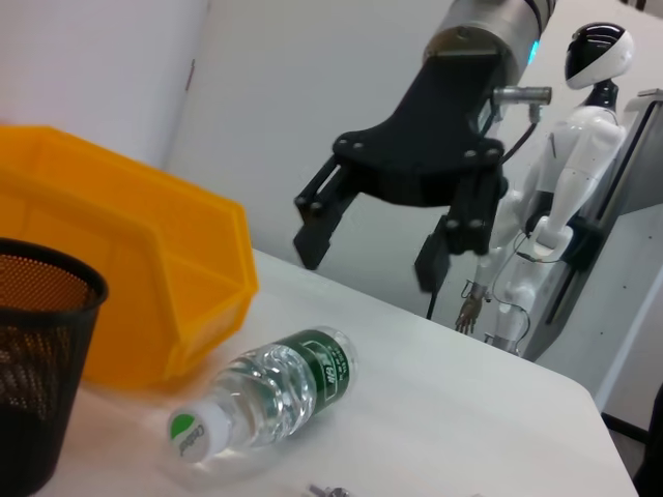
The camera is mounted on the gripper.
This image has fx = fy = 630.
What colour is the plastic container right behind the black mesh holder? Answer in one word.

Yellow

how far apart the bin seen at [123, 280] and the bottle seen at [263, 399]
Use centimetres.

Approximately 11.1 cm

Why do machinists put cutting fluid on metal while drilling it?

Cutting fluid cools and lubricates the drill bit so it cuts better and lasts longer.

What's the range from the camera to the bottle seen at [263, 399]? Use centimetres.

Approximately 37.8 cm

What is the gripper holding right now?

Nothing, its jaws are empty.

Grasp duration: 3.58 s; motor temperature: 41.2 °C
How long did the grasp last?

The grasp lasted 3.58 s.

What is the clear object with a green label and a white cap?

It is a plastic water bottle lying on its side.

Jaw opening for the bottle seen at [263, 399]? Use centimetres.

Approximately 5.9 cm

